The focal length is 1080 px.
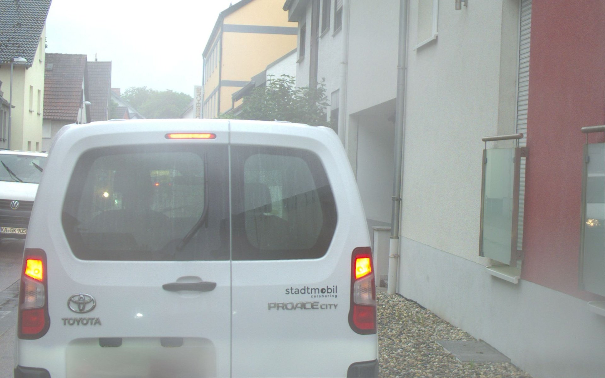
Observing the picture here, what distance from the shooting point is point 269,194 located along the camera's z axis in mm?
5040

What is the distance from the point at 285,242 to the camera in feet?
16.5

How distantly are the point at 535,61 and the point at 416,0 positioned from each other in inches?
197

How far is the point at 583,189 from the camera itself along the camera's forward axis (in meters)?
7.35

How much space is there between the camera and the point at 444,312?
38.3ft

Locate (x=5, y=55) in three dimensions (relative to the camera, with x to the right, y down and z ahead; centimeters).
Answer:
(-1434, -624, 5243)

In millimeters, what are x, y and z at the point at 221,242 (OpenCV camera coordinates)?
(-362, 261, 4954)

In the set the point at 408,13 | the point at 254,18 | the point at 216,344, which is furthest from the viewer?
the point at 254,18

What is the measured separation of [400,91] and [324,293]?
33.9 feet

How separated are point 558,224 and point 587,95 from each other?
105 cm

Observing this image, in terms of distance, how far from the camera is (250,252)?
5015mm

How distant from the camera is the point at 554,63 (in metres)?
8.12

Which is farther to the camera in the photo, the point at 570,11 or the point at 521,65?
the point at 521,65

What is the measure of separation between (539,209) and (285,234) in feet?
12.5

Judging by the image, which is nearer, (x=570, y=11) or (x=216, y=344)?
(x=216, y=344)

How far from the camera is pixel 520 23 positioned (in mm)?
9383

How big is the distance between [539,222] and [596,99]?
1446 millimetres

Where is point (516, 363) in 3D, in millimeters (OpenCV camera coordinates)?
(1759, 1444, 8776)

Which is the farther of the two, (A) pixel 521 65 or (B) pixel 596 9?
(A) pixel 521 65

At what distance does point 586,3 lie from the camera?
24.5 ft

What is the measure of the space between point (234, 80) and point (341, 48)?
32.0 m

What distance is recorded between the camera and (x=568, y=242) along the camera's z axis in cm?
765

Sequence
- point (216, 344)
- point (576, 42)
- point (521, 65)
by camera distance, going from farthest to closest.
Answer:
point (521, 65), point (576, 42), point (216, 344)
